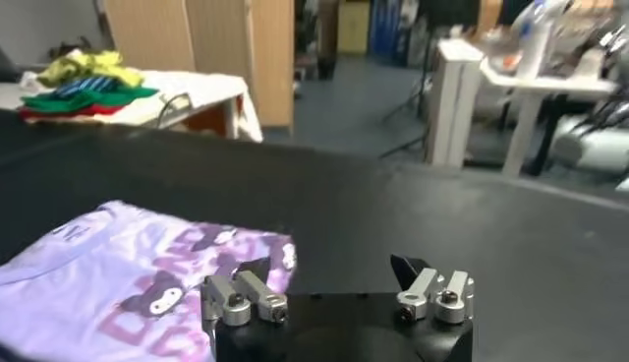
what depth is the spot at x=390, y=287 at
24.7 centimeters.
